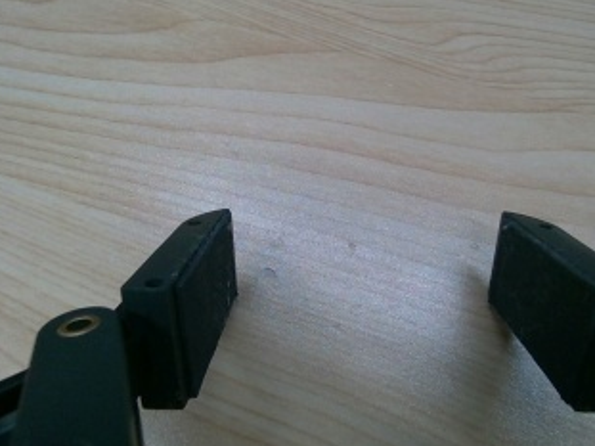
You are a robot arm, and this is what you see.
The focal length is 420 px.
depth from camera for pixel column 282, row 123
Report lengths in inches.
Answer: 5.2 inches
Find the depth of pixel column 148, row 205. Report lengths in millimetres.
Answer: 121 millimetres
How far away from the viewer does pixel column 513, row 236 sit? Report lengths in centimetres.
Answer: 8.1 centimetres
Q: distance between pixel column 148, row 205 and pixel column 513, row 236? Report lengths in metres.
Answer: 0.095 metres
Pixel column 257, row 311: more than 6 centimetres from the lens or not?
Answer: yes
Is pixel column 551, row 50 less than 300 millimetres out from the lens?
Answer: yes
